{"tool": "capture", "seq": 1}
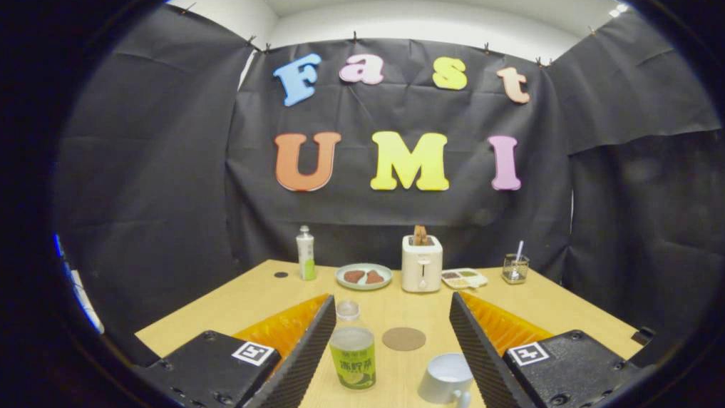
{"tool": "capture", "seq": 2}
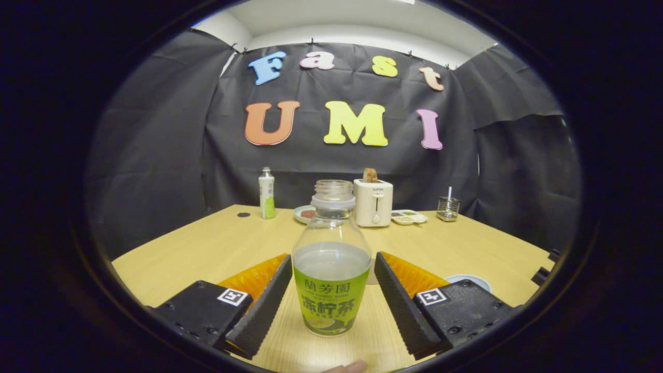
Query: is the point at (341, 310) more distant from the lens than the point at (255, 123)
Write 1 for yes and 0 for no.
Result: 0
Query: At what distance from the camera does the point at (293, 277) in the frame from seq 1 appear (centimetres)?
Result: ~77.7 cm
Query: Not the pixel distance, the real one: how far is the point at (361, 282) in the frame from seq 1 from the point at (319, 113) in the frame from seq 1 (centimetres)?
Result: ~87.8 cm
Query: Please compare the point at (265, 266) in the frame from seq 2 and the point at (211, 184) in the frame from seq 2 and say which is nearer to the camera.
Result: the point at (265, 266) in the frame from seq 2
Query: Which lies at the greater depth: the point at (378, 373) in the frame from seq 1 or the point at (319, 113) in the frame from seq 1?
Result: the point at (319, 113) in the frame from seq 1
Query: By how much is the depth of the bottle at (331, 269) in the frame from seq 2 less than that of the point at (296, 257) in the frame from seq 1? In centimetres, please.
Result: 89.6 cm
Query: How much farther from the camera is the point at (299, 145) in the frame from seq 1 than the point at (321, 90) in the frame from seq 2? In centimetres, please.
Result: 21.5 cm
